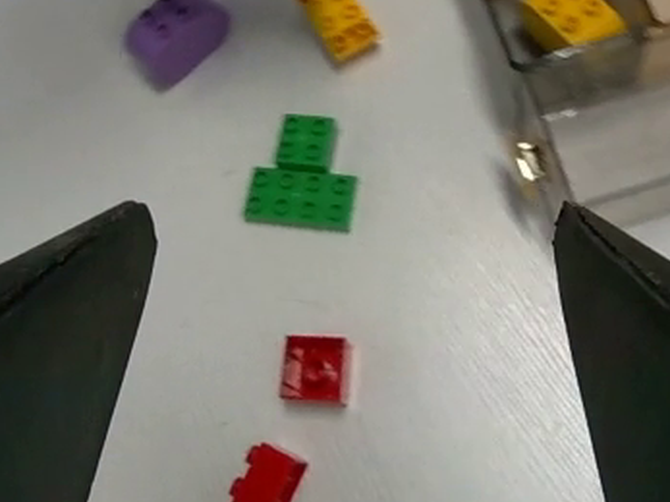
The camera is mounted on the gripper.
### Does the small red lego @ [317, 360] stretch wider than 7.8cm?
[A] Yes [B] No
[B] No

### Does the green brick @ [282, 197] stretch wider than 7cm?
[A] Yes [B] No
[B] No

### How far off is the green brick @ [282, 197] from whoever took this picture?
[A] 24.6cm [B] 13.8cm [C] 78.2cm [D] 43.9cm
[D] 43.9cm

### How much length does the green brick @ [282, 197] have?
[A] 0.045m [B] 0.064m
[B] 0.064m

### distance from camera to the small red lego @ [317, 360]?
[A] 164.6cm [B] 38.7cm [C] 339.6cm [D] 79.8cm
[B] 38.7cm

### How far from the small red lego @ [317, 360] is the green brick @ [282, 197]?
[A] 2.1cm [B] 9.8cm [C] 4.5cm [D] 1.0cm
[B] 9.8cm

